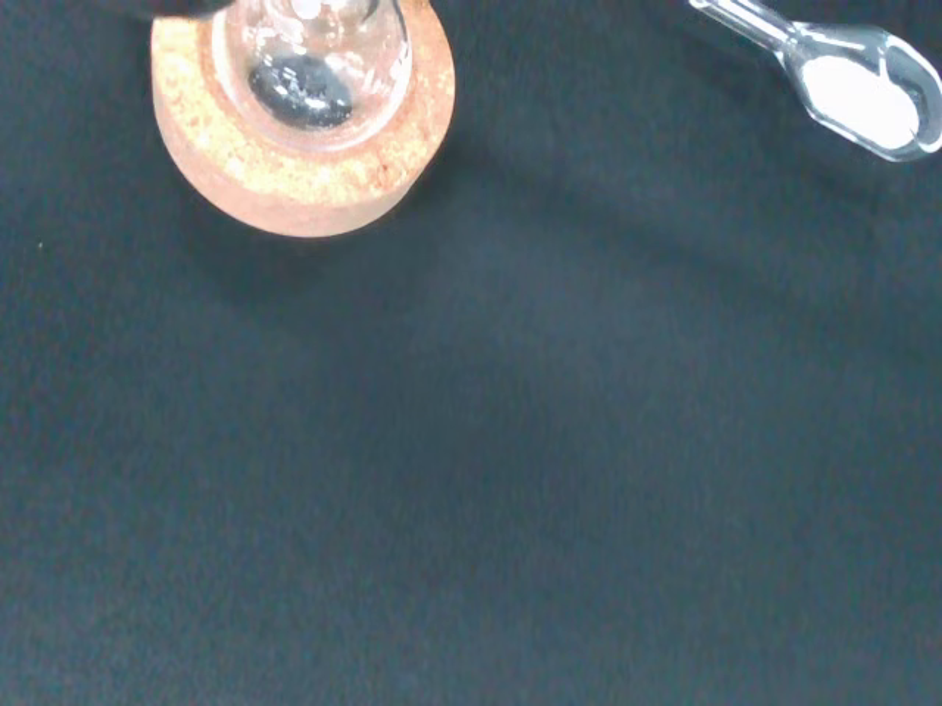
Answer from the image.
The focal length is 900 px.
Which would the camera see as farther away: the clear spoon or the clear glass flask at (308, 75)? The clear spoon.
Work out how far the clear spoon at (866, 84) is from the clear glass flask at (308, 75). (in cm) 20.8 centimetres.
